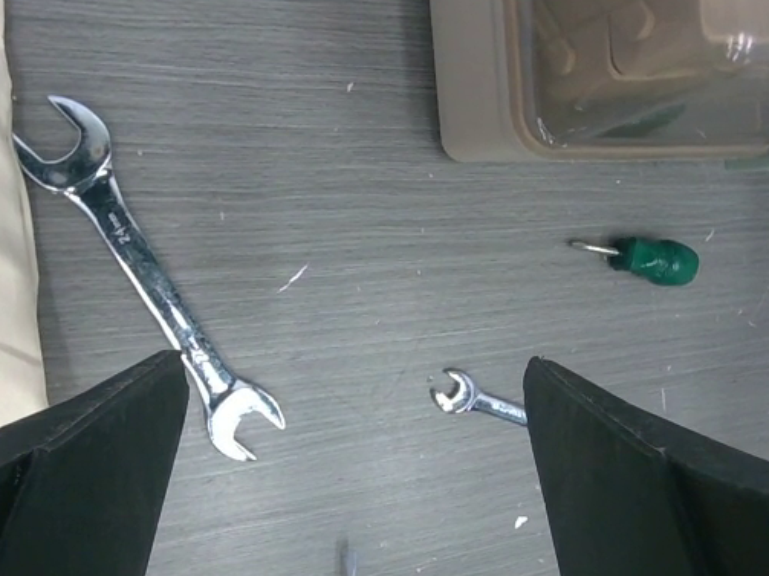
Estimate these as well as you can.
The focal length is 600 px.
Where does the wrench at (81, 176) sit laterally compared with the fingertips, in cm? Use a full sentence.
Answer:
I need to move sideways to line up with the wrench at (81, 176), and the move is 14.7 centimetres left.
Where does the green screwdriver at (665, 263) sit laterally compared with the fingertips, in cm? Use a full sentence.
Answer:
I need to move sideways to line up with the green screwdriver at (665, 263), and the move is 21.7 centimetres right.
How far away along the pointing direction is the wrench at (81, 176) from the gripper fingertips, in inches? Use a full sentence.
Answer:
The fingertips would draw even with the wrench at (81, 176) after a forward move of 6.5 inches.
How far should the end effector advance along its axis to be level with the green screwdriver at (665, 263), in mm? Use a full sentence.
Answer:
Counting only the direction the gripper points, the green screwdriver at (665, 263) is ahead of the jaw tips by 207 millimetres.
